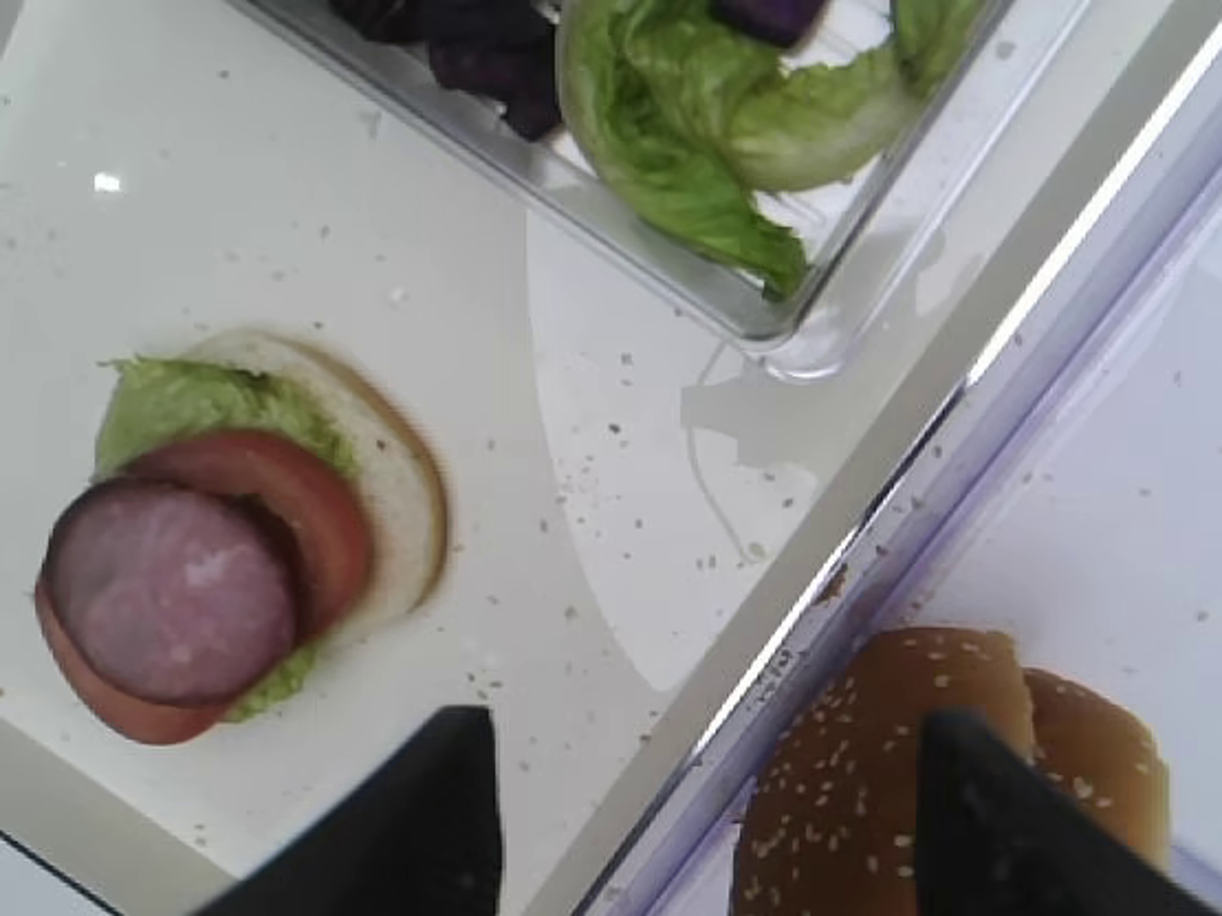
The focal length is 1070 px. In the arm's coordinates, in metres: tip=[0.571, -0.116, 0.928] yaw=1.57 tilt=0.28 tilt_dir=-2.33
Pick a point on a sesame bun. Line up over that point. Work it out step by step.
Sesame bun: at (1097, 754)
Spot straight below the gripper: (829, 515)
Error right in the image ~ 0.057 m
Error up in the image ~ -0.031 m
Image right, in the arm's axes = (cos(yaw), sin(yaw)) = (cos(1.57), sin(1.57)) = (0.001, 1.000)
Image up, in the arm's axes = (-sin(yaw), cos(yaw)) = (-1.000, 0.001)
Move = error right * image right + error up * image up = 0.057 * (0.001, 1.000) + (-0.031) * (-1.000, 0.001) = (0.031, 0.057) m
Goal = tip + move = (0.571, -0.116) + (0.031, 0.057) = (0.602, -0.059) m
Length of the move = sqrt(0.031**2 + 0.057**2) = 0.065 m
Lined up before moving (within 0.02 m)? 0.065 >= 0.02, so no
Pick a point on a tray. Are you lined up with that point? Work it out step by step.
Tray: at (868, 225)
Spot straight below the gripper: (829, 515)
Error right in the image ~ 0.010 m
Error up in the image ~ 0.067 m
Image right, in the arm's axes = (cos(yaw), sin(yaw)) = (cos(1.57), sin(1.57)) = (0.001, 1.000)
Image up, in the arm's axes = (-sin(yaw), cos(yaw)) = (-1.000, 0.001)
Move = error right * image right + error up * image up = 0.010 * (0.001, 1.000) + 0.067 * (-1.000, 0.001) = (-0.067, 0.010) m
Goal = tip + move = (0.571, -0.116) + (-0.067, 0.010) = (0.504, -0.106) m
Length of the move = sqrt((-0.067)**2 + 0.010**2) = 0.068 m
Lined up (within 0.02 m)? 0.068 >= 0.02, so no
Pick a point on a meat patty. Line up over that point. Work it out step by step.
Meat patty: at (168, 584)
Spot straight below the gripper: (829, 515)
Error right in the image ~ -0.148 m
Error up in the image ~ -0.013 m
Image right, in the arm's axes = (cos(yaw), sin(yaw)) = (cos(1.57), sin(1.57)) = (0.001, 1.000)
Image up, in the arm's axes = (-sin(yaw), cos(yaw)) = (-1.000, 0.001)
Move = error right * image right + error up * image up = -0.148 * (0.001, 1.000) + (-0.013) * (-1.000, 0.001) = (0.013, -0.148) m
Goal = tip + move = (0.571, -0.116) + (0.013, -0.148) = (0.584, -0.264) m
Length of the move = sqrt(0.013**2 + (-0.148)**2) = 0.149 m
Lined up before moving (within 0.02 m)? 0.149 >= 0.02, so no
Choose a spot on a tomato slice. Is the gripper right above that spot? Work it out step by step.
Tomato slice: at (243, 463)
Spot straight below the gripper: (829, 515)
Error right in the image ~ -0.134 m
Error up in the image ~ 0.014 m
Image right, in the arm's axes = (cos(yaw), sin(yaw)) = (cos(1.57), sin(1.57)) = (0.001, 1.000)
Image up, in the arm's axes = (-sin(yaw), cos(yaw)) = (-1.000, 0.001)
Move = error right * image right + error up * image up = -0.134 * (0.001, 1.000) + 0.014 * (-1.000, 0.001) = (-0.014, -0.134) m
Goal = tip + move = (0.571, -0.116) + (-0.014, -0.134) = (0.557, -0.250) m
Length of the move = sqrt((-0.014)**2 + (-0.134)**2) = 0.135 m
Lined up (within 0.02 m)? 0.135 >= 0.02, so no
